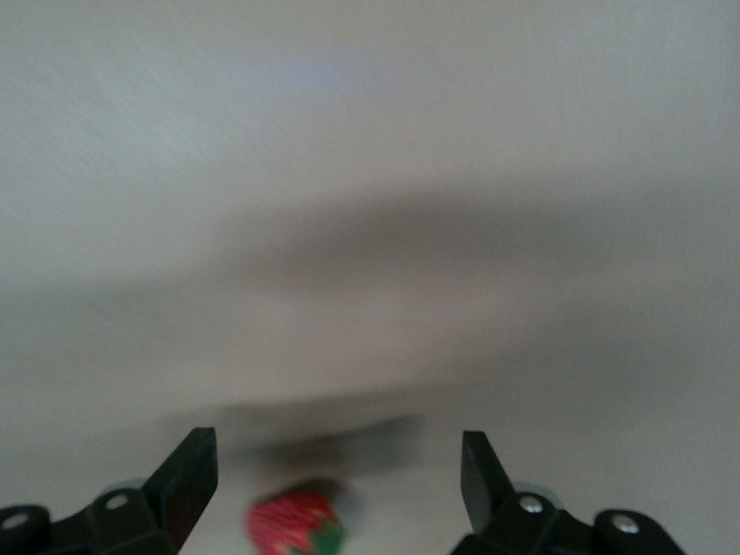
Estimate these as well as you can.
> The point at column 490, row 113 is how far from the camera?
roughly 0.146 meters
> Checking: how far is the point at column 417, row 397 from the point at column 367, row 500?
roughly 0.050 meters
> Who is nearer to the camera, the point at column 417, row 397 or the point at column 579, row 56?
the point at column 579, row 56
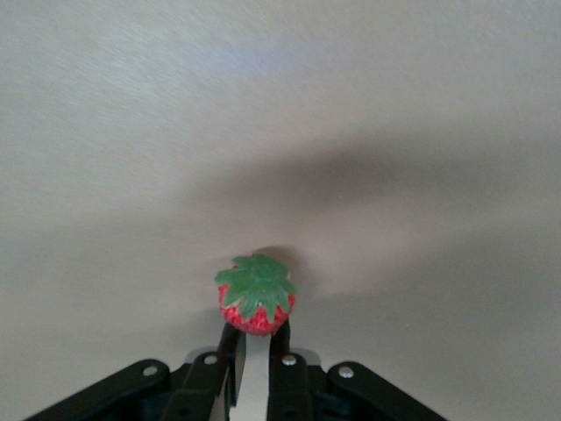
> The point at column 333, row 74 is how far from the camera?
roughly 0.137 meters
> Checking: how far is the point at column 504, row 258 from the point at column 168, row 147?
roughly 0.160 meters
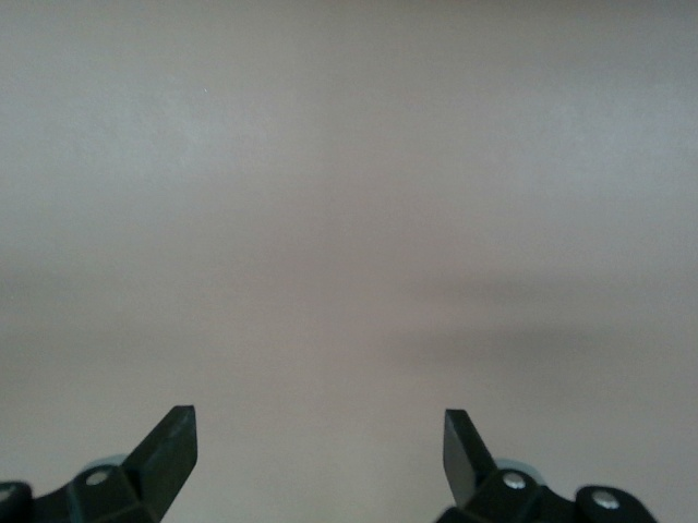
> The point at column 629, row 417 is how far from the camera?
roughly 0.594 meters
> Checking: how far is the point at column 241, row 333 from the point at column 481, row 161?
roughly 0.385 meters
